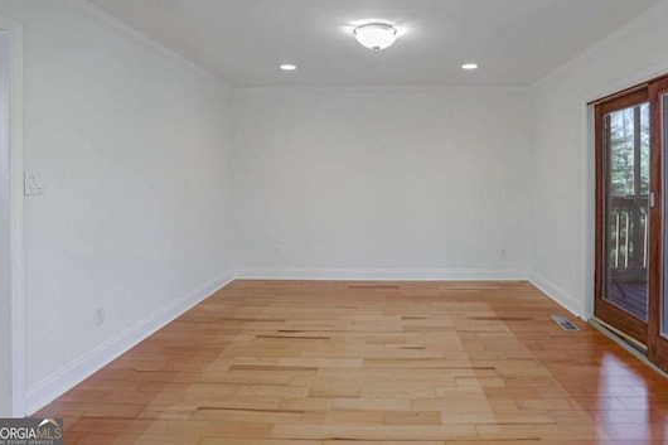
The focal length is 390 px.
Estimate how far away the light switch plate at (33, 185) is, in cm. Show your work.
Opposite edges: (33, 172), (33, 195)
True size ≈ 12.9 cm
Apparent size = 195 - 172 = 23 px
Distance = focal length · true size / apparent size = 390 · 12.9 / 23 = 218.7 cm
